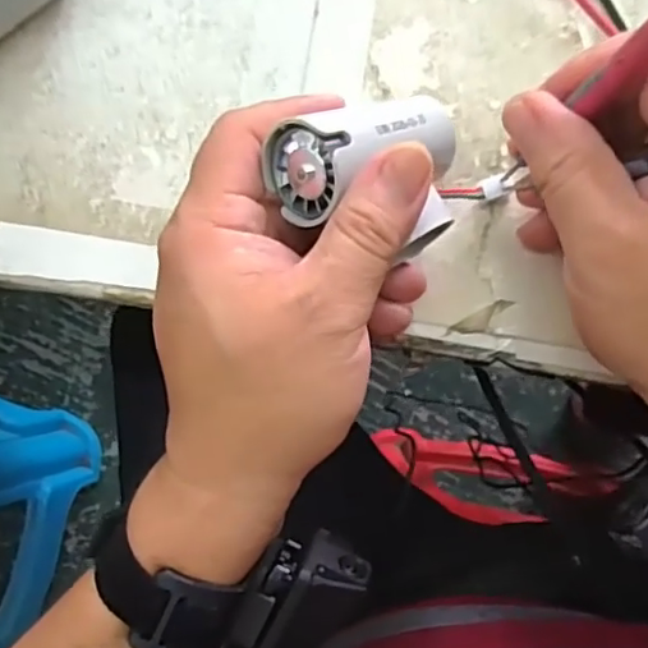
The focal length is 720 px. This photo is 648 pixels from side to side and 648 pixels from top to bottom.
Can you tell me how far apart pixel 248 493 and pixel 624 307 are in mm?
137

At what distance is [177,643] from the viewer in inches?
9.54

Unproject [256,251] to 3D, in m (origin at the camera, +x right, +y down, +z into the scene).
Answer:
(-0.022, -0.021, 0.240)

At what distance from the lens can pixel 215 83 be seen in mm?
323

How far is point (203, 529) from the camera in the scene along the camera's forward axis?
0.239 metres

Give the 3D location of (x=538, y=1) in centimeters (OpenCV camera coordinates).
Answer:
(8.7, -12.6, 31.2)

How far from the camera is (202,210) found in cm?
24.2

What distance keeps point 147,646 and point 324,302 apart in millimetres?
137

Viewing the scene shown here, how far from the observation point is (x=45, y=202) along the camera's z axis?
0.327m

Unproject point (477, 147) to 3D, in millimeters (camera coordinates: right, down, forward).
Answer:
(64, -70, 311)

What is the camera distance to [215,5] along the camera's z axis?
1.071ft

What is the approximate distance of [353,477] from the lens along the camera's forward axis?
422mm

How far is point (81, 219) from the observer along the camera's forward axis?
325mm

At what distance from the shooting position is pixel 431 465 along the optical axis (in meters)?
0.825
